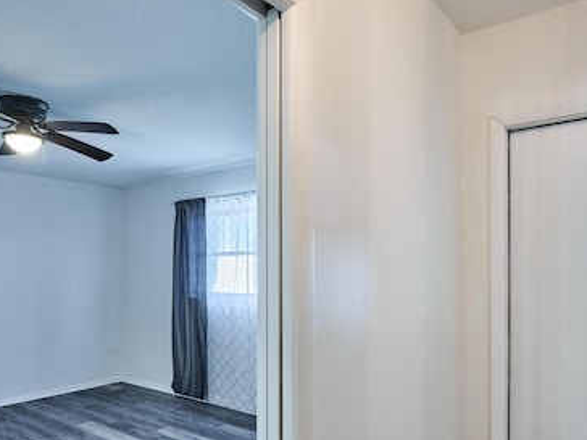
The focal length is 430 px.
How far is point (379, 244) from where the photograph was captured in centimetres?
131

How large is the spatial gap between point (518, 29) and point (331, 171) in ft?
3.94

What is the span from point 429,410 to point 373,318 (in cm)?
54

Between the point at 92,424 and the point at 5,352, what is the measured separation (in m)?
1.48

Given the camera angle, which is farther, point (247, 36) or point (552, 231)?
point (247, 36)

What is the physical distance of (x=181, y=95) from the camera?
112 inches

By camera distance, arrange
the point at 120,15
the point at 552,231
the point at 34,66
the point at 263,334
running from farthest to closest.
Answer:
the point at 34,66 → the point at 120,15 → the point at 552,231 → the point at 263,334

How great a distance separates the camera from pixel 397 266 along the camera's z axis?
4.54 feet

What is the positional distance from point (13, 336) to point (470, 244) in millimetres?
4965

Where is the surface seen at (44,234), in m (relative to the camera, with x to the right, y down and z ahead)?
(-2.67, 0.21, 5.28)

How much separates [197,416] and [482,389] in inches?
127

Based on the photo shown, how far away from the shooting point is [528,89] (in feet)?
5.47

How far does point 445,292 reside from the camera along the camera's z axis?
65.1 inches

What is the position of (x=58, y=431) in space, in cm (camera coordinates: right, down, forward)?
(-199, 186, 392)

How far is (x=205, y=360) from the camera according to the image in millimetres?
4575

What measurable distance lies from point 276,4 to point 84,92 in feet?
7.06

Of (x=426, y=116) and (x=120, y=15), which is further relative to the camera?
(x=120, y=15)

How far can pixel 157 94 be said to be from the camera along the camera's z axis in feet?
9.26

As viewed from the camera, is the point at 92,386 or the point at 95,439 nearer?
the point at 95,439

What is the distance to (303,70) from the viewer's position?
1.08 m

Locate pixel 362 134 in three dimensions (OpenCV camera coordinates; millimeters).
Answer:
(213, -245, 1279)

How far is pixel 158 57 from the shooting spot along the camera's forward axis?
2.36 metres

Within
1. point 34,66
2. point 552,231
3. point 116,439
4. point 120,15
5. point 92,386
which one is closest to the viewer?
point 552,231
